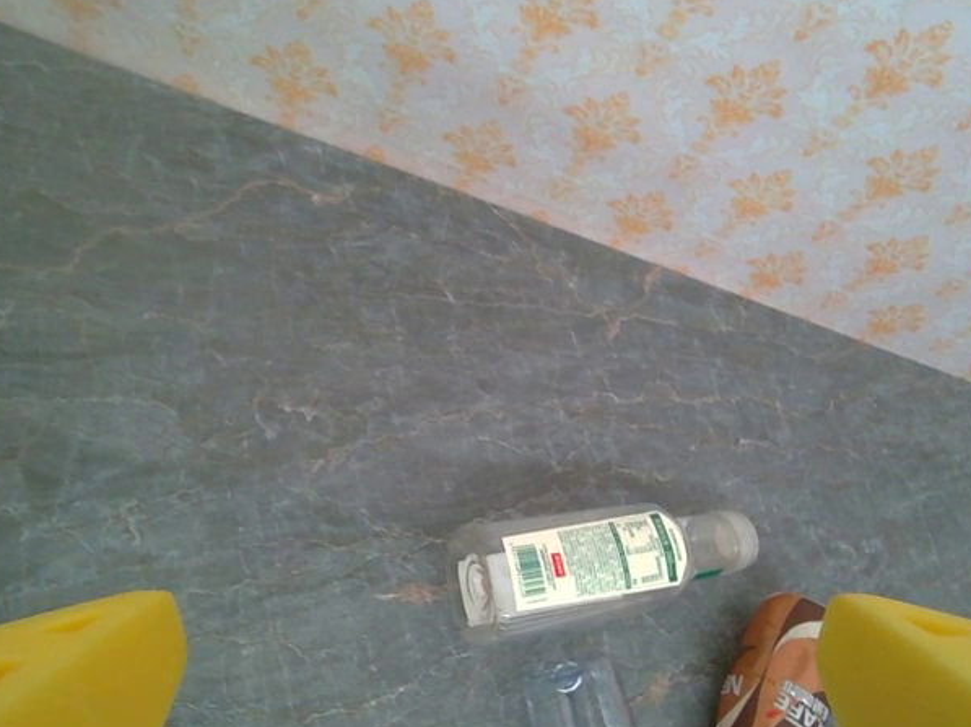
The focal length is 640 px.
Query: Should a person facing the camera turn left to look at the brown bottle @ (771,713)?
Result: Yes.
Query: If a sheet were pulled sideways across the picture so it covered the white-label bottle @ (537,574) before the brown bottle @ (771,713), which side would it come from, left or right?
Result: Left.
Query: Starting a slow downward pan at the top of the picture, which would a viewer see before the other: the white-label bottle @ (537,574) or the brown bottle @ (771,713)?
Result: The white-label bottle.
